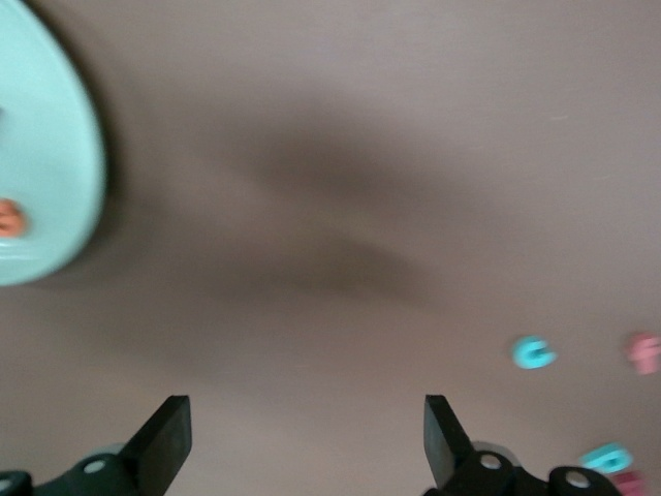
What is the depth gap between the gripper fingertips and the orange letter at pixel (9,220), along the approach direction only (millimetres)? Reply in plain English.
Along the tool axis, the orange letter at pixel (9,220) sits beyond the tool tip by 99mm.
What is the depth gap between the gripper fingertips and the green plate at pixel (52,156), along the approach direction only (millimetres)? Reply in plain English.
Along the tool axis, the green plate at pixel (52,156) sits beyond the tool tip by 89mm.
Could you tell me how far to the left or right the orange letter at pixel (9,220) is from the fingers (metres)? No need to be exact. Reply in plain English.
The side-to-side move that centers the gripper on the orange letter at pixel (9,220) is 0.20m to the left.
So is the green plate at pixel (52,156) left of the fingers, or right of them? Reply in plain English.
The green plate at pixel (52,156) lies to the gripper's left.
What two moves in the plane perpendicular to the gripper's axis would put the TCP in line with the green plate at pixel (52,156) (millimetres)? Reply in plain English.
Aligning the claw with the green plate at pixel (52,156) in the tool frame takes 163mm to the left and 114mm up.
